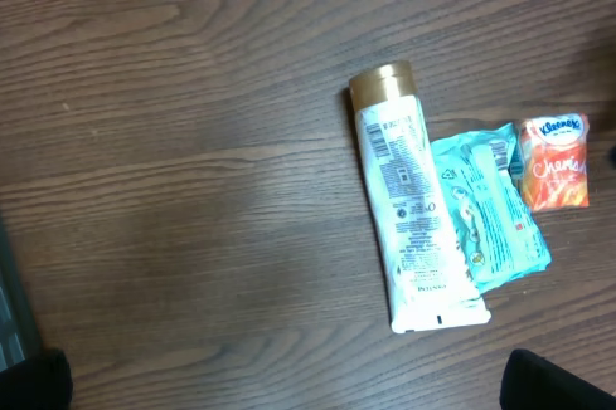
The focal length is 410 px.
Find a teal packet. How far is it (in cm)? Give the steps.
Position in the image: (501, 240)
Edges: (470, 132), (512, 279)
Span in the image = √((512 - 470)² + (279 - 132)²) = 153 px
Actual span ≈ 12.2 cm
Depth = focal length × actual span / span in the image = 410 × 12.2 / 153 = 32.7 cm
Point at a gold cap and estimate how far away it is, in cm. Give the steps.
Position in the image: (382, 83)
Edges: (352, 94), (411, 75)
Span in the image = √((411 - 352)² + (94 - 75)²) = 62 px
Actual span ≈ 4.4 cm
Depth = focal length × actual span / span in the image = 410 × 4.4 / 62 = 29.1 cm
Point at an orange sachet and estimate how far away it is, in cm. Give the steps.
Position in the image: (552, 184)
Edges: (553, 117), (553, 208)
Span in the image = 208 - 117 = 91 px
Actual span ≈ 7.0 cm
Depth = focal length × actual span / span in the image = 410 × 7.0 / 91 = 31.5 cm
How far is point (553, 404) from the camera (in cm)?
7.1
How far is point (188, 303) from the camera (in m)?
0.348
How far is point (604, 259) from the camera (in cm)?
35.4
